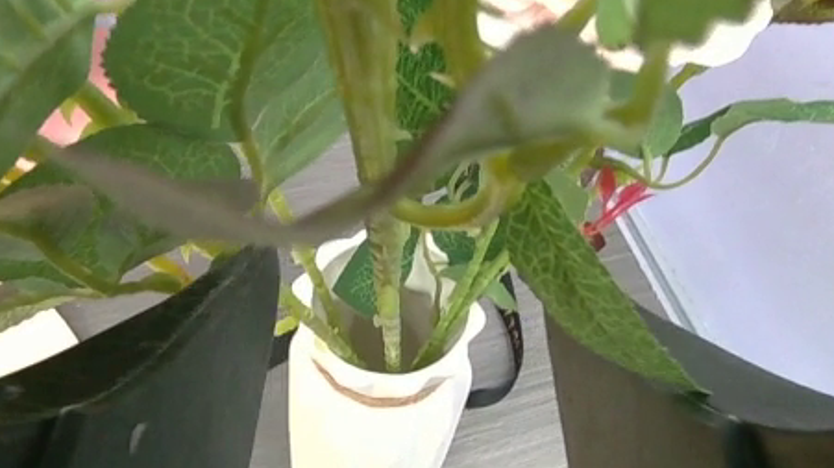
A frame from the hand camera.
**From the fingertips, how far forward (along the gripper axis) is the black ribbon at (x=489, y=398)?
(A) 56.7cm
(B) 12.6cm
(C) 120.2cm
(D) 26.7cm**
B

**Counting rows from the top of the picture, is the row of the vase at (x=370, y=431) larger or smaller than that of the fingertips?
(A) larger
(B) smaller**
A

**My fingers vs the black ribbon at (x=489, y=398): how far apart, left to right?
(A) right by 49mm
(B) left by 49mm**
A

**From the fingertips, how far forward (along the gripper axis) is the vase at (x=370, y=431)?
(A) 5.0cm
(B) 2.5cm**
B

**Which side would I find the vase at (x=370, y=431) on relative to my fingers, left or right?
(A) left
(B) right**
A

